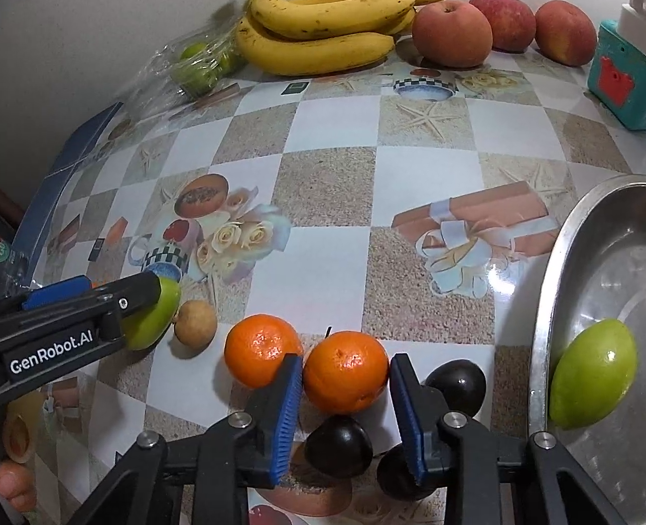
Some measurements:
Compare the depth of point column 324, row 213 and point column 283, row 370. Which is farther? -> point column 324, row 213
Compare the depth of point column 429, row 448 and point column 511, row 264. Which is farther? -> point column 511, row 264
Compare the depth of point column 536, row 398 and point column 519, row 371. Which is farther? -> point column 519, row 371
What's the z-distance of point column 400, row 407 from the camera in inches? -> around 3.5 inches
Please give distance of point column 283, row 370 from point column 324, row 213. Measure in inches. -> around 4.1 inches
